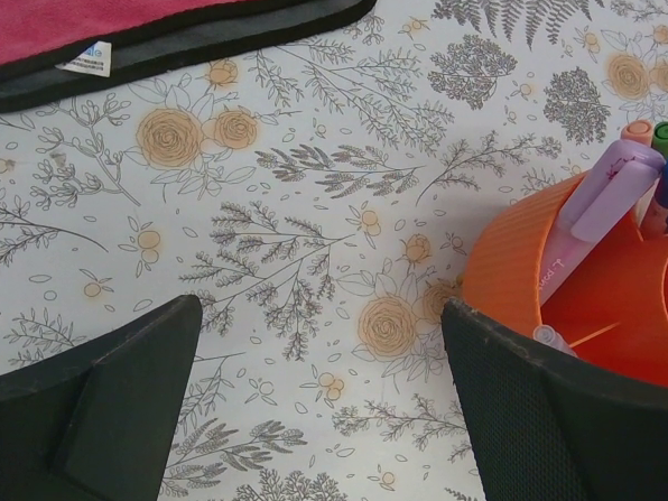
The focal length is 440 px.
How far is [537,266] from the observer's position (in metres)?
0.20

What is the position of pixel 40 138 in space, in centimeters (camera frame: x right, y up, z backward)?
(-17.4, 6.6, -25.4)

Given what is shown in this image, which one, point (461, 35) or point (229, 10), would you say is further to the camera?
point (461, 35)

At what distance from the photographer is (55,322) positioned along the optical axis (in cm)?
24.1

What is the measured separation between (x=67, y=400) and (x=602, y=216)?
210 millimetres

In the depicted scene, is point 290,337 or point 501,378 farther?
point 290,337

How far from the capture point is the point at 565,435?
7.3 centimetres

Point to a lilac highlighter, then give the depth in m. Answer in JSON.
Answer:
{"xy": [600, 200], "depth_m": 0.192}

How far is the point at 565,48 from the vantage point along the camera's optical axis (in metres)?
0.35

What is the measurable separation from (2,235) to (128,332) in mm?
196

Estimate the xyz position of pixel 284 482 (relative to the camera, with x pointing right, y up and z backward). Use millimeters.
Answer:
(-29, -137, -256)

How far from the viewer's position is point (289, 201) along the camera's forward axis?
0.28 metres

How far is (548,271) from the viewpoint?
0.723 ft

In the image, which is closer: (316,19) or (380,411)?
(380,411)

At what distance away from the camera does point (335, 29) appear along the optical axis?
308mm

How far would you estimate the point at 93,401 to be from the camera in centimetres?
8.1

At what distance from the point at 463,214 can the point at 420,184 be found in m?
0.04

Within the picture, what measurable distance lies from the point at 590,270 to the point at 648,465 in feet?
0.64
